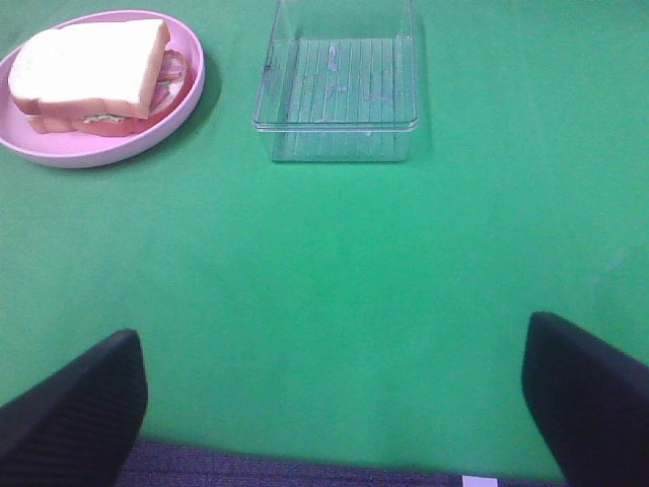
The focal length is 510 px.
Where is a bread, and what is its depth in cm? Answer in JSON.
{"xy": [68, 73], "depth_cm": 46.6}
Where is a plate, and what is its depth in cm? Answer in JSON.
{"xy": [71, 149], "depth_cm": 45.2}
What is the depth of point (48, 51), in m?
0.48
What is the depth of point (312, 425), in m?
0.31
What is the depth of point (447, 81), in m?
0.47
